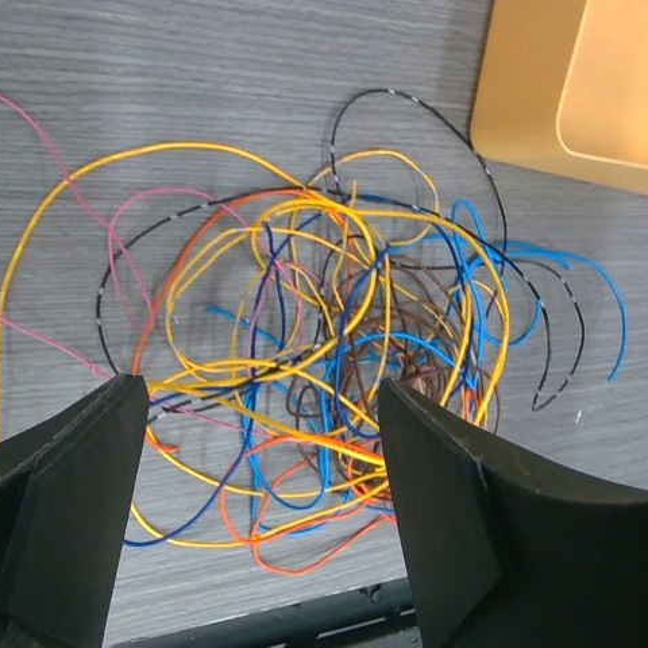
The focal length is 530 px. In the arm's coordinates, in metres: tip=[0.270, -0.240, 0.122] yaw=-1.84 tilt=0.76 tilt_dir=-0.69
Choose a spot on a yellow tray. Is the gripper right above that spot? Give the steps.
Yellow tray: at (590, 93)
Going straight down, the gripper lands at: (179, 323)
Gap right in the picture ~ 0.236 m
Gap up in the picture ~ 0.119 m
Picture right, in the arm's axes = (cos(yaw), sin(yaw)) = (cos(-1.84), sin(-1.84)) = (-0.266, -0.964)
Picture up, in the arm's axes = (-sin(yaw), cos(yaw)) = (0.964, -0.266)
Move = gap right * picture right + gap up * picture up = 0.236 * (-0.266, -0.964) + 0.119 * (0.964, -0.266) = (0.052, -0.259) m
Goal = tip + move = (0.270, -0.240) + (0.052, -0.259) = (0.322, -0.499) m
Length of the move = sqrt(0.052**2 + (-0.259)**2) = 0.264 m
Lined up (within 0.02 m)? 0.264 >= 0.02, so no
